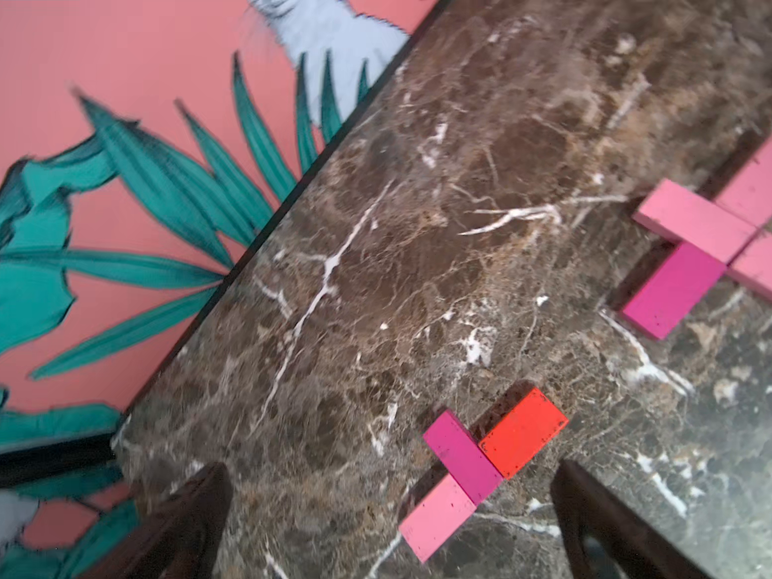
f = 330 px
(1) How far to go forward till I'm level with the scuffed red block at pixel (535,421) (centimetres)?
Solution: 11.4 centimetres
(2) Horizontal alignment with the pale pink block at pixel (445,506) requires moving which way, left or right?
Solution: right
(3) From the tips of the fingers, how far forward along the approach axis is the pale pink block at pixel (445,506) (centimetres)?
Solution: 9.6 centimetres
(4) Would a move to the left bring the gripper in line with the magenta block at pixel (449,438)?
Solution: no
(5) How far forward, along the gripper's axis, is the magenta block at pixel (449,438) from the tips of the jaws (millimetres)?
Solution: 123 millimetres
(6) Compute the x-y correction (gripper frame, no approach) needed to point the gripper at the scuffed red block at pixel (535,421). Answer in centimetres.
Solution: right 10.6 centimetres and down 10.2 centimetres
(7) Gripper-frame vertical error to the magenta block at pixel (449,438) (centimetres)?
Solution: down 12.8 centimetres
